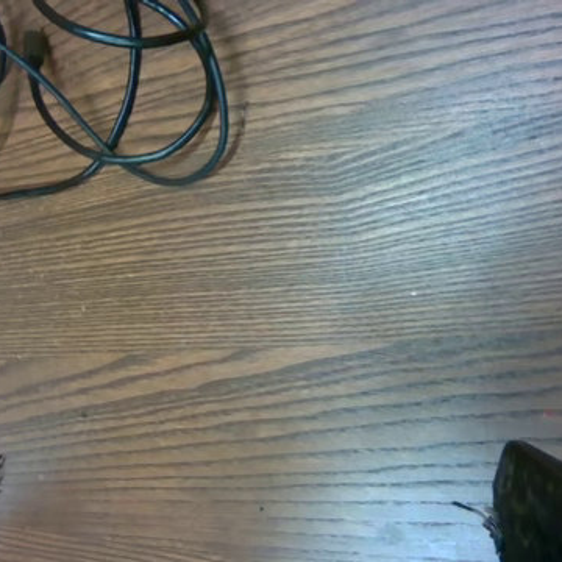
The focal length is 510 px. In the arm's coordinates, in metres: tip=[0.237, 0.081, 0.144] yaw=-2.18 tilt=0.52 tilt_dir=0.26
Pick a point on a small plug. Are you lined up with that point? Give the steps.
Small plug: at (35, 39)
Where the gripper would land: (385, 322)
Gap right in the image ≈ -0.215 m
Gap up in the image ≈ 0.156 m
Image right, in the arm's axes = (cos(yaw), sin(yaw)) = (cos(-2.18), sin(-2.18)) = (-0.572, -0.820)
Image up, in the arm's axes = (-sin(yaw), cos(yaw)) = (0.820, -0.572)
Move = gap right × image right + gap up × image up = -0.215 × (-0.572, -0.820) + 0.156 × (0.820, -0.572) = (0.251, 0.087) m
Goal = tip + move = (0.237, 0.081) + (0.251, 0.087) = (0.488, 0.168) m
Distance to move = √(0.251² + 0.087²) = 0.266 m
Lined up (within 0.02 m)? 0.266 ≥ 0.02, so no
